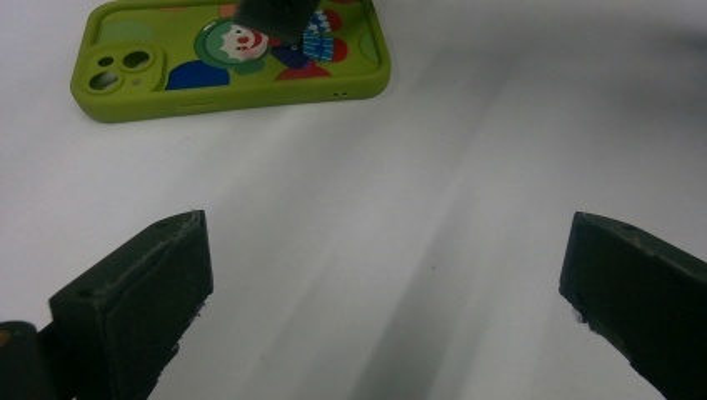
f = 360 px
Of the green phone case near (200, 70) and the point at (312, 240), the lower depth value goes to the point at (312, 240).
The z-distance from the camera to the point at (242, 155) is 7 inches.
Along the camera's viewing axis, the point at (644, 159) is 7 inches out.
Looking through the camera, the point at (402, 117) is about 7 inches away.
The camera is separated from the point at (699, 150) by 7 inches.
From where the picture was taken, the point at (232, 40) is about 7 inches away.
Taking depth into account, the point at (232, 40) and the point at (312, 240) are 4 inches apart.
